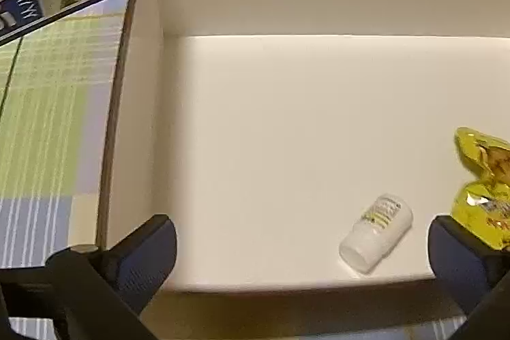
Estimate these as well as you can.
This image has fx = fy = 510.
Q: Let me know the length of the small labelled bottle.
A: 5.4cm
Q: Tell me: the small labelled bottle or the white box located at column 303, row 69, which is nearer the camera?
A: the small labelled bottle
